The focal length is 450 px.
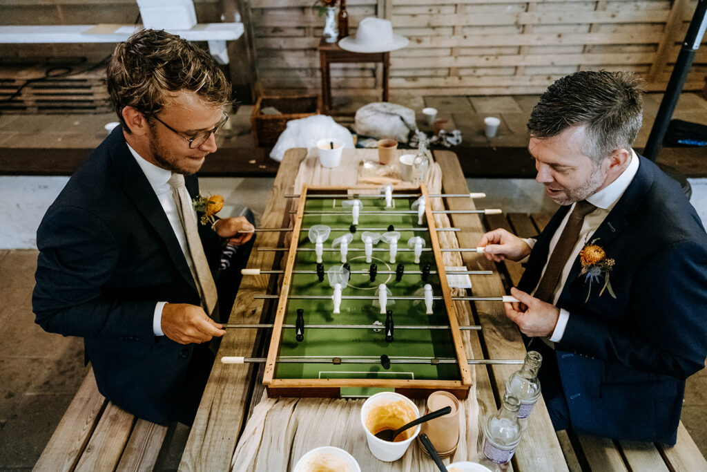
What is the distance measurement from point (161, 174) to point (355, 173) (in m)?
1.31

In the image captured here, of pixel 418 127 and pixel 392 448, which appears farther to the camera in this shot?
pixel 418 127

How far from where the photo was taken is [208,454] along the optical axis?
5.13 feet

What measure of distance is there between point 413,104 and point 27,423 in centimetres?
514

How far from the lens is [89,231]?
5.77ft

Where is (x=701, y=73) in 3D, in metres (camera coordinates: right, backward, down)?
(4.62, -5.94, -2.15)

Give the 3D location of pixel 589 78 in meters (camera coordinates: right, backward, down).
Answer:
(0.95, -1.80, -0.63)

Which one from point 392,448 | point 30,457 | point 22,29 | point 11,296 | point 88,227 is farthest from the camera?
point 22,29

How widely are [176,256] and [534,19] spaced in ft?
18.1

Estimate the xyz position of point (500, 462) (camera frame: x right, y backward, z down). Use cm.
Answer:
(49, -148, 75)

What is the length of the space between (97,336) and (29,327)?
7.41ft

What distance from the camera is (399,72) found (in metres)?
6.06

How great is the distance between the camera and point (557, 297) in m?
2.19

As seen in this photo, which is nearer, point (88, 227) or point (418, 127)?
point (88, 227)

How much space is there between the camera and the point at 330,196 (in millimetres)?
2744

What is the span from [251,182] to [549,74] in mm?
4404

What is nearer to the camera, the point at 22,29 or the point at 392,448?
the point at 392,448

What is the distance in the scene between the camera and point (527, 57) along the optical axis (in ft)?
19.4

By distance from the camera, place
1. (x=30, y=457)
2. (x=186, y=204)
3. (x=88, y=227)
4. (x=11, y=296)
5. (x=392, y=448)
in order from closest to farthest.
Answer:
1. (x=392, y=448)
2. (x=88, y=227)
3. (x=186, y=204)
4. (x=30, y=457)
5. (x=11, y=296)

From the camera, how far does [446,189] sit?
295 cm

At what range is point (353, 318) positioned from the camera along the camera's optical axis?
1.96 m

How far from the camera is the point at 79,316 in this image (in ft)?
6.02

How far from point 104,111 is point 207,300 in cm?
439
